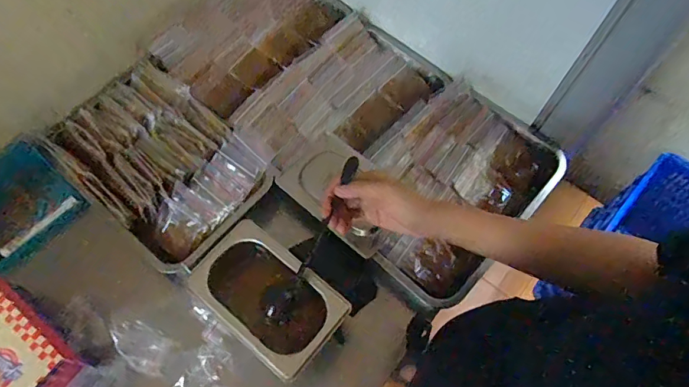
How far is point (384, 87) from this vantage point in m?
0.742

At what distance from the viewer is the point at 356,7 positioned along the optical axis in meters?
0.797

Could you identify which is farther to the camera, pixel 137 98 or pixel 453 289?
pixel 137 98

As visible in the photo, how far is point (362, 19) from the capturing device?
782 mm

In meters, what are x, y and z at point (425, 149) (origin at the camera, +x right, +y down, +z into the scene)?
(0.118, -0.064, 0.674)

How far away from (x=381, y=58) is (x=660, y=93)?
0.779 metres

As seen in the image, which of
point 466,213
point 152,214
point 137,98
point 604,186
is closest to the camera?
point 466,213

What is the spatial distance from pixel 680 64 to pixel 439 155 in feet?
2.466

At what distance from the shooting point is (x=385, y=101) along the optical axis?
0.739 metres

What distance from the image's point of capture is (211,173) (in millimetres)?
656

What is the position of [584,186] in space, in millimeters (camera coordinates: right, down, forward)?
(708, -20, 1358)

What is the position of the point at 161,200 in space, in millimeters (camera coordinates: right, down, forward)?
(-250, 10, 635)

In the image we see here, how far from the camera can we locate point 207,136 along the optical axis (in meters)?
0.678

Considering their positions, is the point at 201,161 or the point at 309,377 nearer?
the point at 309,377

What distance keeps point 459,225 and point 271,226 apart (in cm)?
26.5

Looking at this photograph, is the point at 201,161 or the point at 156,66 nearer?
the point at 201,161

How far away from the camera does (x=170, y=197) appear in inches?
25.17

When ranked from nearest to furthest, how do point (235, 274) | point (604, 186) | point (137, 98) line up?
point (235, 274) < point (137, 98) < point (604, 186)

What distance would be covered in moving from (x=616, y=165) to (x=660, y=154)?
0.103 meters

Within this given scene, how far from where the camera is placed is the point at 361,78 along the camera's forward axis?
0.741 m

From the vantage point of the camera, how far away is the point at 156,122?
0.688 m

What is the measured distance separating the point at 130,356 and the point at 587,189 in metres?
1.279

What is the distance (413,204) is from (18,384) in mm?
470
